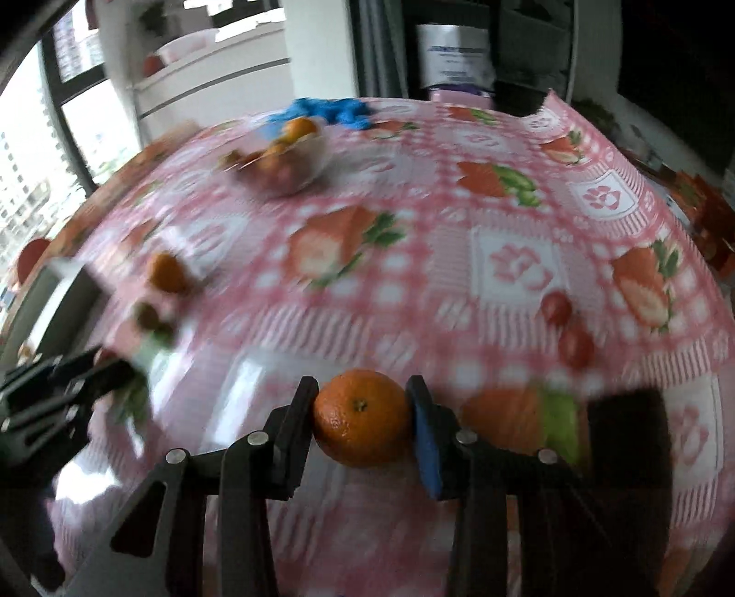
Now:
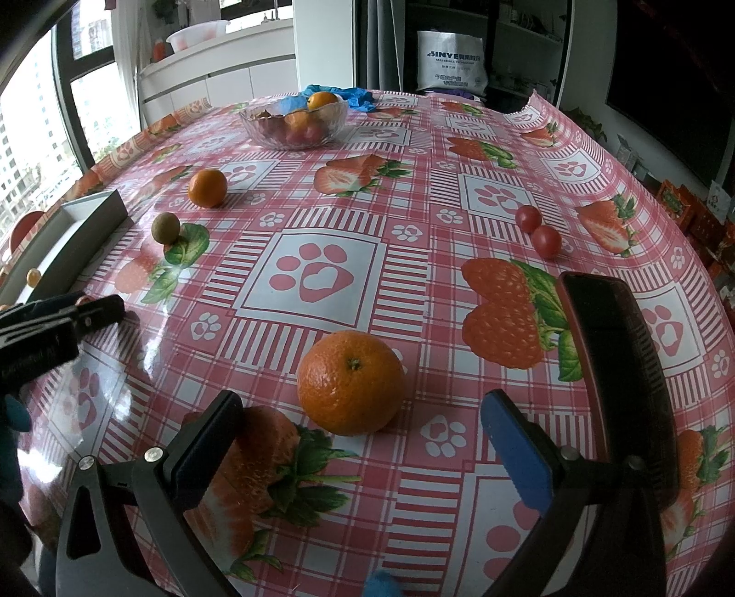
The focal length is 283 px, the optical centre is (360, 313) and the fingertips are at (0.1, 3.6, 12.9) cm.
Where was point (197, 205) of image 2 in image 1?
[161, 290]
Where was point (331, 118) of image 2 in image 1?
[310, 154]
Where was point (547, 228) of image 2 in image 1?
[577, 324]
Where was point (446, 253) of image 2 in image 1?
[443, 387]
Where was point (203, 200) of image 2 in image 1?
[163, 292]
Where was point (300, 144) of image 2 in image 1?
[275, 193]
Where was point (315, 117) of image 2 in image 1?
[289, 158]
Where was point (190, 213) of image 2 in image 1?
[157, 298]
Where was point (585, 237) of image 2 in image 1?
[620, 311]
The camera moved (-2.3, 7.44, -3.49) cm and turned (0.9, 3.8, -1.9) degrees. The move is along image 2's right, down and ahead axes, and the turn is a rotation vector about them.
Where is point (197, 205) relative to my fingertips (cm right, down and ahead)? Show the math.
In image 1: (161, 290)
Lens distortion: too large to triangulate
Depth: about 19.3 cm
Right of the camera: about -13.4 cm
Down from the camera: about -9.0 cm
From the fingertips = (right, down, depth) - fingertips = (-13.4, -9.0, 19.3) - (0.1, 3.6, 12.9) = (-13.5, -12.6, 6.4) cm
Between the fingers? no
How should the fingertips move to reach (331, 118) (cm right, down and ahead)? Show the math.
In image 1: (310, 154)
Lens distortion: too large to triangulate
Depth: about 24.3 cm
Right of the camera: about -3.0 cm
Down from the camera: about -20.5 cm
From the fingertips = (right, down, depth) - fingertips = (-3.0, -20.5, 24.3) - (0.1, 3.6, 12.9) = (-3.1, -24.1, 11.4) cm
Between the fingers? no
